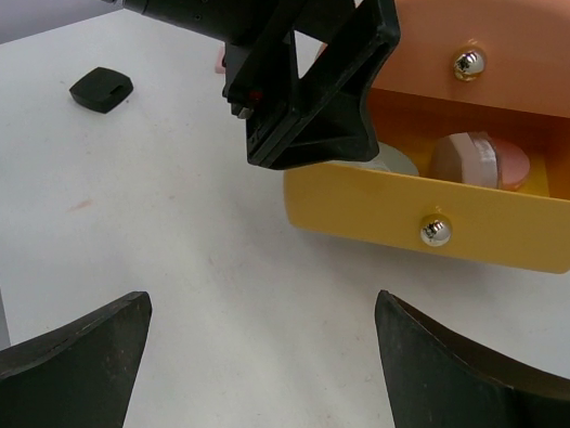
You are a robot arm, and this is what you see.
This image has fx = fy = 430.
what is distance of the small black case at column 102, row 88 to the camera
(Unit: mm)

approx. 586 millimeters

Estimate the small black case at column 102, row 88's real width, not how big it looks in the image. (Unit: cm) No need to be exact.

approx. 7 centimeters

